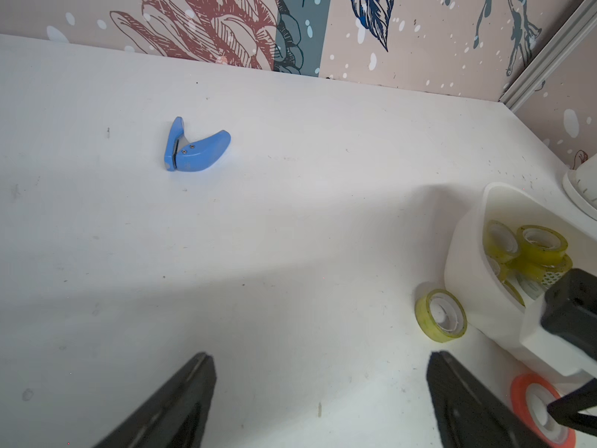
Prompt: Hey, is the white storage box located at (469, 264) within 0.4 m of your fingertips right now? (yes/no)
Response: Yes.

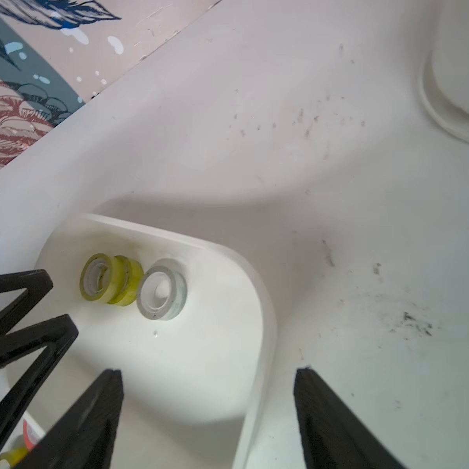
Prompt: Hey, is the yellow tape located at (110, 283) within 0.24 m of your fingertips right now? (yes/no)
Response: Yes.

